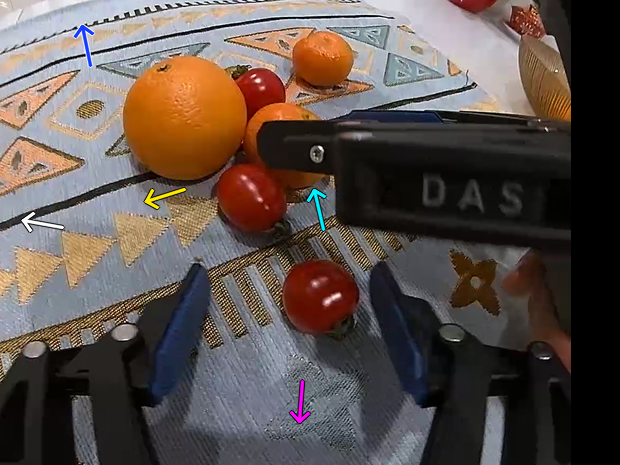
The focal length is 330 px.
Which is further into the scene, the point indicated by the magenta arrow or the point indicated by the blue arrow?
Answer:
The point indicated by the blue arrow
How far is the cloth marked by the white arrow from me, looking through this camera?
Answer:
Roughly 4.9 inches
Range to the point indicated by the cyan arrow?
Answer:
Roughly 6.5 inches
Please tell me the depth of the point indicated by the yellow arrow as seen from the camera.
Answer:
Roughly 5.7 inches
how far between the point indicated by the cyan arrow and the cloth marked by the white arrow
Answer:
Roughly 6.0 inches
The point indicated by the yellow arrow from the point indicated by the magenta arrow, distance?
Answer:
Roughly 4.6 inches
